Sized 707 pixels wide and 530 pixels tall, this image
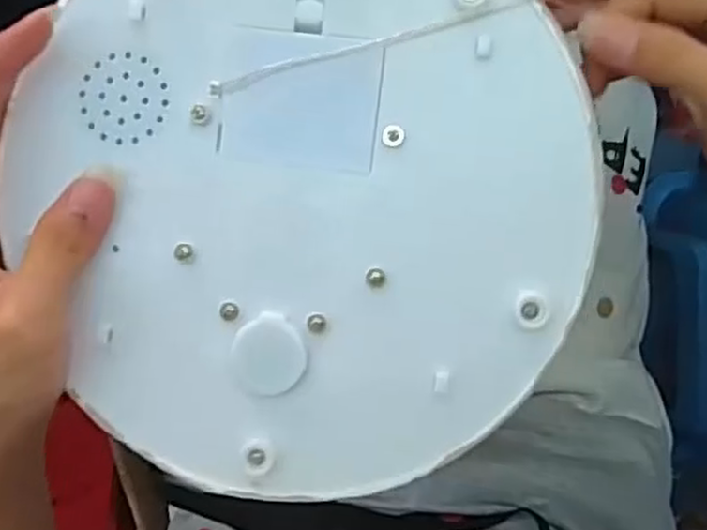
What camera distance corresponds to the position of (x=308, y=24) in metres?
0.257

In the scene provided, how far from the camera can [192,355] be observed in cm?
26.6

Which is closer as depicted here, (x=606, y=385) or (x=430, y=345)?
(x=430, y=345)

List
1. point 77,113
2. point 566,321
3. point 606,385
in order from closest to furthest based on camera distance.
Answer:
point 566,321
point 77,113
point 606,385

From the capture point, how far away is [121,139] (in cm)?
26.8

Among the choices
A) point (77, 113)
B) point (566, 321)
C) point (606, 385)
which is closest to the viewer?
point (566, 321)

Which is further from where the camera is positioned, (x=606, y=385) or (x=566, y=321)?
(x=606, y=385)

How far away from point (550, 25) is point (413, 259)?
0.093 metres

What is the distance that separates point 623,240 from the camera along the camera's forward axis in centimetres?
51.2

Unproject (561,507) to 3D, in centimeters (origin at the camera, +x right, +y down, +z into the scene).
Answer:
(12.7, 14.7, 43.5)

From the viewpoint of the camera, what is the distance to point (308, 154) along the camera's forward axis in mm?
258

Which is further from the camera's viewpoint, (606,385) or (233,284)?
(606,385)

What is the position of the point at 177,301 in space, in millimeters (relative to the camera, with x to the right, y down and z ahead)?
(-63, 13, 267)

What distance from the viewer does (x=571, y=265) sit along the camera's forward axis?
24.5 centimetres

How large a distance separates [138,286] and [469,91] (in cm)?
13.8

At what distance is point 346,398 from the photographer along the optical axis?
25.9 centimetres

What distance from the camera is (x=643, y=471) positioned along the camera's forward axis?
0.459 metres

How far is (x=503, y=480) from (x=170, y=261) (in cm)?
26.4

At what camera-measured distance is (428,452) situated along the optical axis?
0.831 ft

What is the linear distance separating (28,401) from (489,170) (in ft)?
0.589

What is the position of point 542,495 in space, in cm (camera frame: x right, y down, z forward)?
(11.5, 14.0, 43.4)

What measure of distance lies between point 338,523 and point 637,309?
0.277 metres

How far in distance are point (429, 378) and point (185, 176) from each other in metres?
0.114
